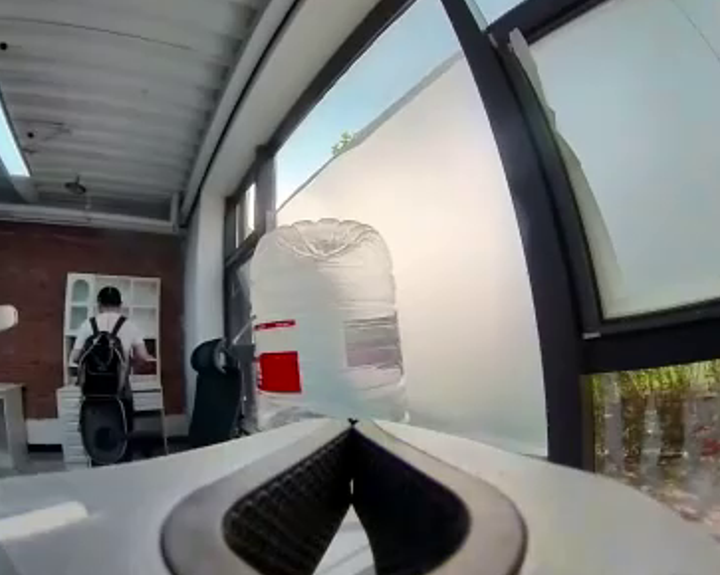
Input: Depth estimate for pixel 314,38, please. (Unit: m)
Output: Roughly 1.22 m
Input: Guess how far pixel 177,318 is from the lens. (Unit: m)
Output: Roughly 3.13 m
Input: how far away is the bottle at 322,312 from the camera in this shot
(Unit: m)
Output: Roughly 0.40 m
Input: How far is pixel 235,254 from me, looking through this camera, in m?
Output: Roughly 2.49 m
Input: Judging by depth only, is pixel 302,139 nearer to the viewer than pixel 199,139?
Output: Yes
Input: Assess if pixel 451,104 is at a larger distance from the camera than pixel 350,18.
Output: No
